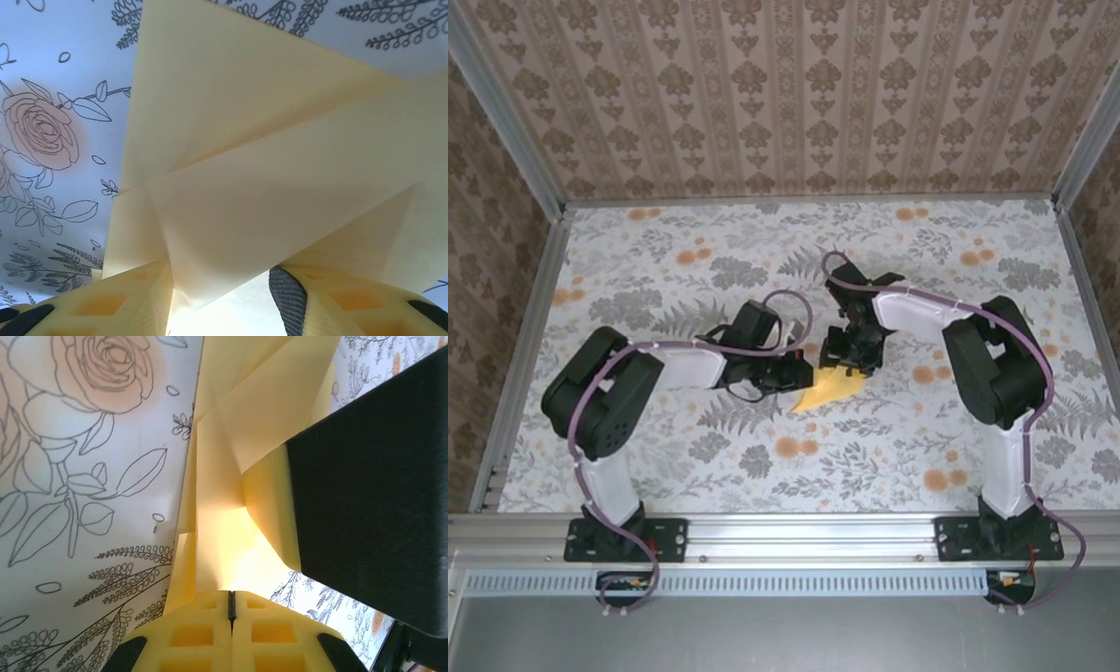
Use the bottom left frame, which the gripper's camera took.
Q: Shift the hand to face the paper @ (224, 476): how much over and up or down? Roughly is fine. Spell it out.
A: zero centimetres to the left / four centimetres up
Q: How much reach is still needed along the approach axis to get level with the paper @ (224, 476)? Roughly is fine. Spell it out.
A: three centimetres
